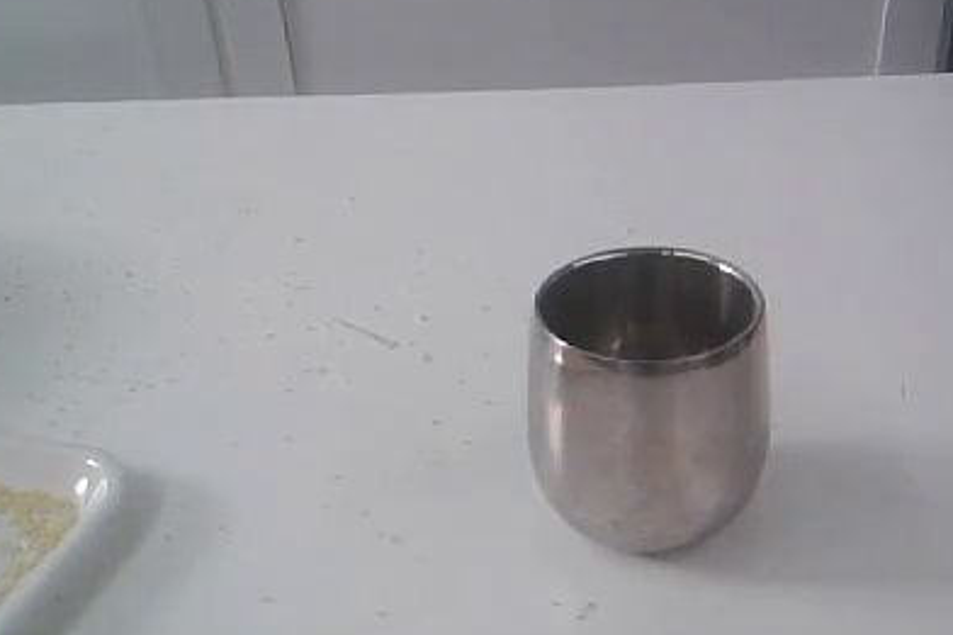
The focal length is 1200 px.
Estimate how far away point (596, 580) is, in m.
0.350
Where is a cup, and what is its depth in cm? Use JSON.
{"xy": [650, 424], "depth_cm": 32.6}
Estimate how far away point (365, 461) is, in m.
0.399
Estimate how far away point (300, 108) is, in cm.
66.1
